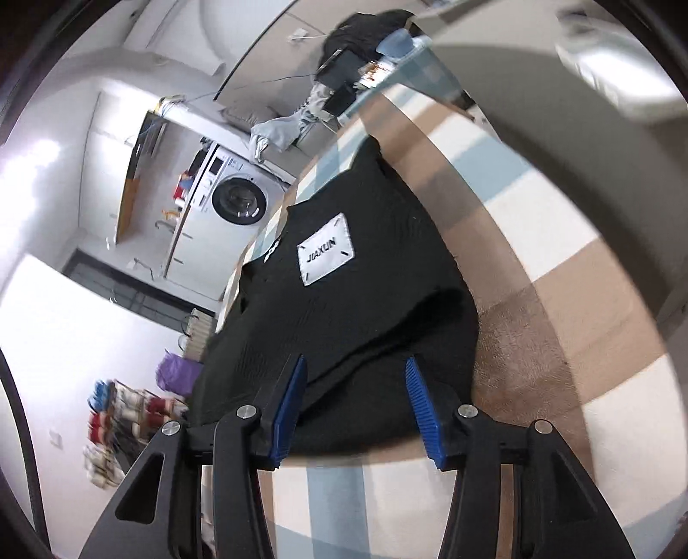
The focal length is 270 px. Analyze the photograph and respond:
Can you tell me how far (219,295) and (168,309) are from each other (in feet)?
2.560

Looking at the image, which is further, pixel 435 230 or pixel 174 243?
pixel 174 243

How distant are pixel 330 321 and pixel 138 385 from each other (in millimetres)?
2343

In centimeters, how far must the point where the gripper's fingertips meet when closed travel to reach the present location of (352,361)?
4.9

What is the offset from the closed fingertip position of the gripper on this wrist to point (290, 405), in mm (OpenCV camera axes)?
(-25, 3, -40)

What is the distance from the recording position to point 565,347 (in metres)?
0.093

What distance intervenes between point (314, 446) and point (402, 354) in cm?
10.3

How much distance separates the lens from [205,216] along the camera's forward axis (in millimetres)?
2367

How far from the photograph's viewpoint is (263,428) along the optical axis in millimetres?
73

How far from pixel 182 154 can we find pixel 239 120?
1106 millimetres

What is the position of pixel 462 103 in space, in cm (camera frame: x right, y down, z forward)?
(52.0, -94.0, 93.5)

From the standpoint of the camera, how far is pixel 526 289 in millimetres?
120

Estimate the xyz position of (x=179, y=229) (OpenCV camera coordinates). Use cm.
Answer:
(-201.3, -78.4, 247.1)

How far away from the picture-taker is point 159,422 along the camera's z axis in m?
1.354

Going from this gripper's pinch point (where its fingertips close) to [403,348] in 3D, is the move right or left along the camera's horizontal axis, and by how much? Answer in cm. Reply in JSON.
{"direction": "right", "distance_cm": 2.9}

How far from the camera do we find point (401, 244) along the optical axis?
0.185 m

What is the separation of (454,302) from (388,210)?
0.331ft

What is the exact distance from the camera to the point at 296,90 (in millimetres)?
1877

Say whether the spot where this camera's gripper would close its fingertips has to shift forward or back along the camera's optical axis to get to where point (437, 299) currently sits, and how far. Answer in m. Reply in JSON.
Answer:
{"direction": "forward", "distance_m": 0.023}

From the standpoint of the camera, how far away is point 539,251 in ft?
0.392

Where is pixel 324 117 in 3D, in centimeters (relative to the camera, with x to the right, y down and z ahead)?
(-21.1, -126.7, 152.8)

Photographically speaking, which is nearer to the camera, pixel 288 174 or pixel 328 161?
pixel 328 161

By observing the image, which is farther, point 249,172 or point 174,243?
point 174,243

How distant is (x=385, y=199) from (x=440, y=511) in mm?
231

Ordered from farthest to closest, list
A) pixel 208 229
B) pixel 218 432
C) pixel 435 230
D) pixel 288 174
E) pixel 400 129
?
pixel 208 229 > pixel 288 174 > pixel 400 129 > pixel 435 230 > pixel 218 432

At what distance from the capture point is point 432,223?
0.177 metres

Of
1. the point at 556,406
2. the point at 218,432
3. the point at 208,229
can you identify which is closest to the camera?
the point at 218,432
